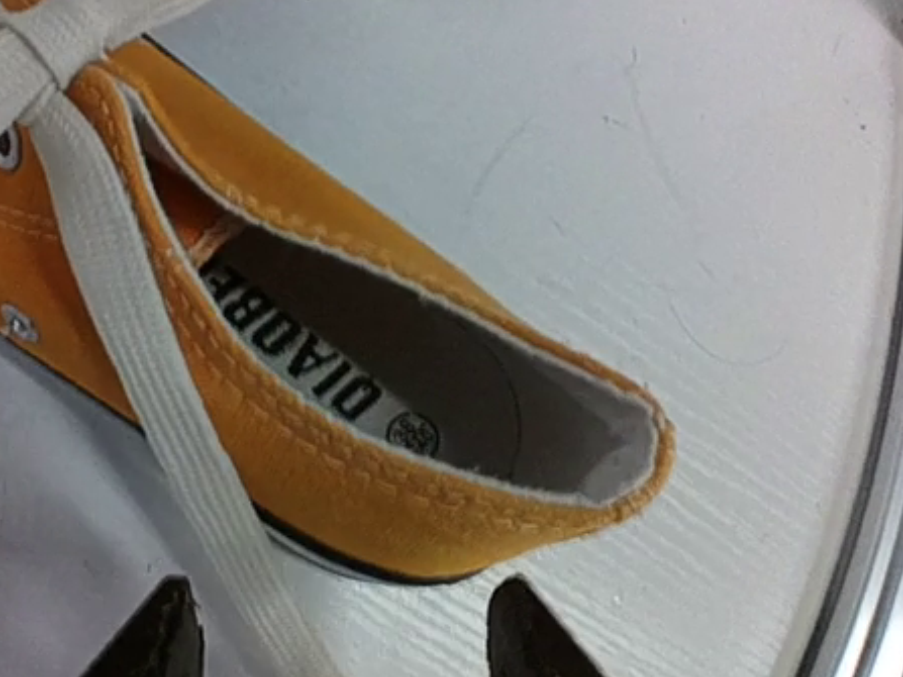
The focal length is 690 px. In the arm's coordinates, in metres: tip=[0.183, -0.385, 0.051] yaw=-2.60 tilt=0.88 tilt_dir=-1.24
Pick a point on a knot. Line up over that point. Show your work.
Knot: pixel (57, 27)
Going straight down, the gripper lands at: (297, 583)
Gap right in the image ≈ -0.050 m
Gap up in the image ≈ 0.074 m
Image right, in the arm's axes = (cos(yaw), sin(yaw)) = (cos(-2.60), sin(-2.60)) = (-0.857, -0.516)
Image up, in the arm's axes = (-sin(yaw), cos(yaw)) = (0.516, -0.857)
Move = gap right × image right + gap up × image up = -0.050 × (-0.857, -0.516) + 0.074 × (0.516, -0.857) = (0.081, -0.038) m
Goal = tip + move = (0.183, -0.385) + (0.081, -0.038) = (0.264, -0.423) m
Distance to move = √(0.081² + (-0.038)²) = 0.089 m
Lined up before the move (within 0.02 m)? 0.089 ≥ 0.02, so no
